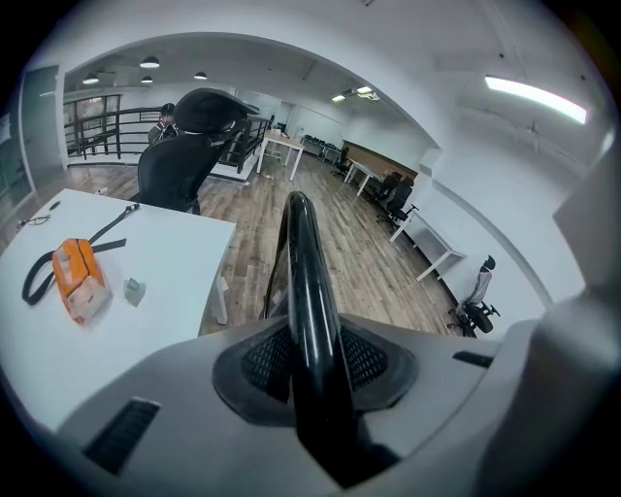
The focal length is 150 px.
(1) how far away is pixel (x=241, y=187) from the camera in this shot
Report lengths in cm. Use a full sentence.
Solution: The camera sees pixel (x=241, y=187) at a depth of 204.7 cm.
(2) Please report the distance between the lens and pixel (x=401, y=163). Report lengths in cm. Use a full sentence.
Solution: From where the picture was taken, pixel (x=401, y=163) is about 333.0 cm away.
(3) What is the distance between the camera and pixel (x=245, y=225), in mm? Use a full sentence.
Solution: The z-distance from the camera to pixel (x=245, y=225) is 1506 mm.
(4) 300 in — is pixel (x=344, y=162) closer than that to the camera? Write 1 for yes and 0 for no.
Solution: 1
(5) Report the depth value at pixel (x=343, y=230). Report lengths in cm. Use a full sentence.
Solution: Pixel (x=343, y=230) is at a depth of 221.5 cm.
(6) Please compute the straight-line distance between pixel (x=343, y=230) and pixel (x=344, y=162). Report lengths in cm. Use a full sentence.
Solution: A straight line from pixel (x=343, y=230) to pixel (x=344, y=162) would be 407.8 cm long.
